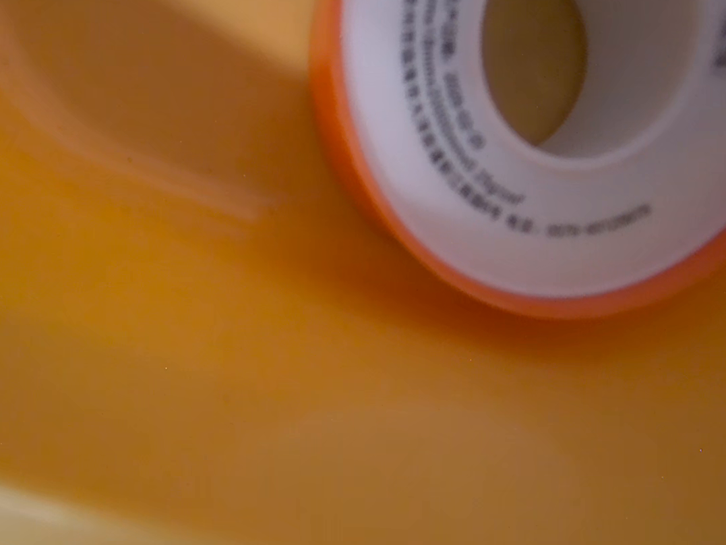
- From the camera, how far is pixel (x=617, y=10) (metres)? Tell me briefly.
- 0.080 m.
- Give the depth of pixel (x=493, y=268) relative to the camera. Use metres. Answer in a sentence.
- I'd say 0.072 m.
- Pixel (x=369, y=104) — depth (metres)? Tell me briefly.
- Depth: 0.062 m.
- Depth of pixel (x=470, y=287) from the viewer (metres)? Answer in a sentence.
- The depth is 0.071 m.
- Distance from camera to pixel (x=719, y=65): does it exceed 0.1 m? Answer yes or no.
- No
